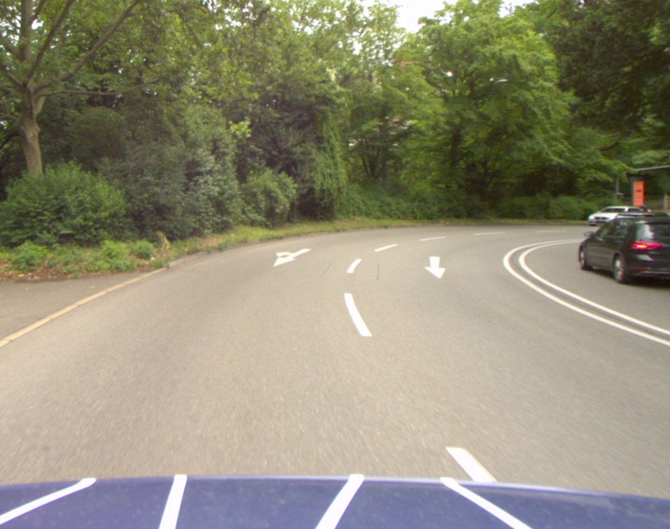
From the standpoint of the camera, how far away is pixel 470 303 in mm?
10389

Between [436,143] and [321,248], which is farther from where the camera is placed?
[436,143]

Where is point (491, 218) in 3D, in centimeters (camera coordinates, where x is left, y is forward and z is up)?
(-1014, 4131, 339)

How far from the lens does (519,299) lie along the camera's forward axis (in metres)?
11.3

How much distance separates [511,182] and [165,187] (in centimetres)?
4311

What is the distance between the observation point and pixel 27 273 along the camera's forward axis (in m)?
9.71

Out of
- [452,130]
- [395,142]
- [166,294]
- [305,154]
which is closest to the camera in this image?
[166,294]

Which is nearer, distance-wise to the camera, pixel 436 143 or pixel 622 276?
pixel 622 276

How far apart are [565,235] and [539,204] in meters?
16.4

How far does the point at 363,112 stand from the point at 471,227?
32.1 ft

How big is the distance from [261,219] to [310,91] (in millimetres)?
7272

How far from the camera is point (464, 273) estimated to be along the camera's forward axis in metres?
14.5

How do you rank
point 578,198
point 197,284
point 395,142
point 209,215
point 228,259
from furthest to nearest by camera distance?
point 578,198 → point 395,142 → point 209,215 → point 228,259 → point 197,284

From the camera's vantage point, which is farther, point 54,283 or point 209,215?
point 209,215

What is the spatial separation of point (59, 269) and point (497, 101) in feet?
104

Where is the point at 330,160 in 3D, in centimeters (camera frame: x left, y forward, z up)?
(47, 2676, 521)

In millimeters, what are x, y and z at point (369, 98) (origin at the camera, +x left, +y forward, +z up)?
(-1621, 30357, 9338)

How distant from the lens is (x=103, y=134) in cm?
1779

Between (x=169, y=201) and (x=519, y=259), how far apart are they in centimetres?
1153

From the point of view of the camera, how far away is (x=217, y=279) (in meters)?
11.3

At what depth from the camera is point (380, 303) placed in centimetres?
967

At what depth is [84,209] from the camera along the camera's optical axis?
11653 millimetres

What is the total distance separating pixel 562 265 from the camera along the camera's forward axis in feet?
57.8
